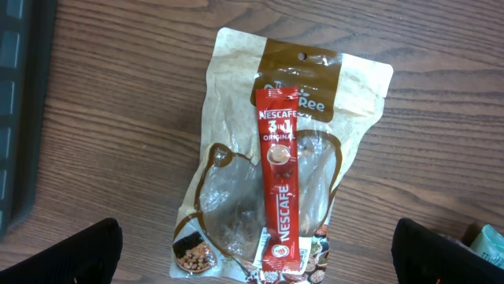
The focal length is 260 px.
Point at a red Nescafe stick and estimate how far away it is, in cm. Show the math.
Location: (276, 99)
Endpoints: (263, 179), (297, 179)
Apparent size = 297 - 263 = 34 px
Actual size ≈ 2.7 cm
Depth = focal length * actual size / apparent size = 260 * 2.7 / 34 = 20.6 cm
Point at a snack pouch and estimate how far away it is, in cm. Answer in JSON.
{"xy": [340, 81], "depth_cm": 21.7}
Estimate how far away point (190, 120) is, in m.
0.24
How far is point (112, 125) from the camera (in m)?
0.24
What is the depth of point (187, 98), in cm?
23.7
